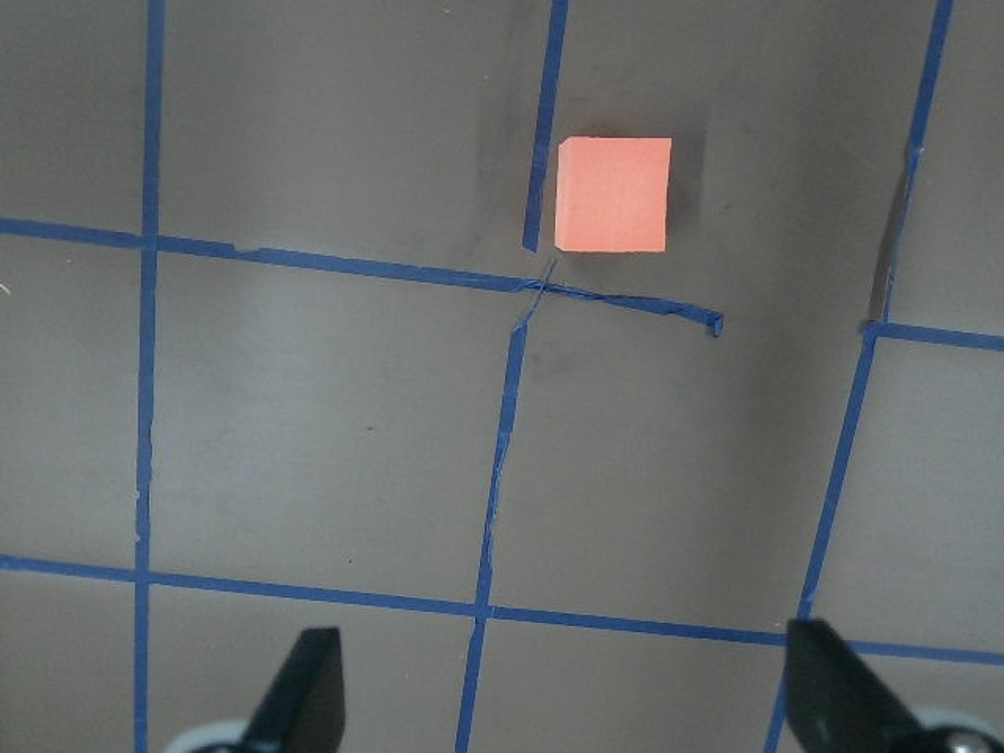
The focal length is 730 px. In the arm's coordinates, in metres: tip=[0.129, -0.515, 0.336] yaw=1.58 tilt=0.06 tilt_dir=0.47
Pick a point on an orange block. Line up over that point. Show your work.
Orange block: pixel (612, 179)
Going straight down, the gripper lands at: (512, 384)
Gap right in the picture ≈ 0.058 m
Gap up in the picture ≈ 0.127 m
Picture right, in the arm's axes = (cos(yaw), sin(yaw)) = (cos(1.58), sin(1.58)) = (-0.009, 1.000)
Picture up, in the arm's axes = (-sin(yaw), cos(yaw)) = (-1.000, -0.009)
Move = gap right × picture right + gap up × picture up = 0.058 × (-0.009, 1.000) + 0.127 × (-1.000, -0.009) = (-0.128, 0.057) m
New position = tip + move = (0.129, -0.515) + (-0.128, 0.057) = (0.001, -0.458) m
Length of the move = √((-0.128)² + 0.057²) = 0.140 m
Lined up already (within 0.02 m)? 0.140 ≥ 0.02, so no
